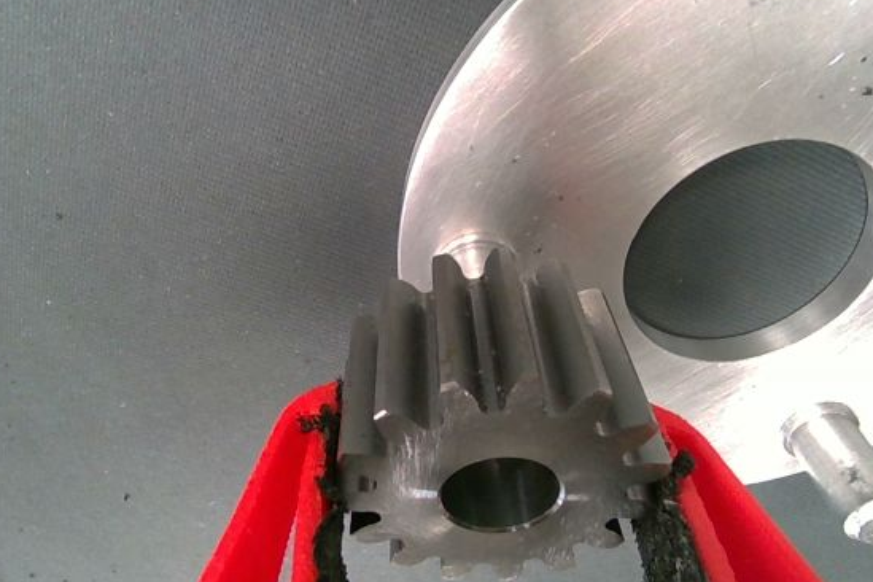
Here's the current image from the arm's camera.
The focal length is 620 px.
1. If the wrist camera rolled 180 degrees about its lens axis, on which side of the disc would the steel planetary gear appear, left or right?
Right
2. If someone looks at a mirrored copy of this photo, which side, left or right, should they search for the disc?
Left
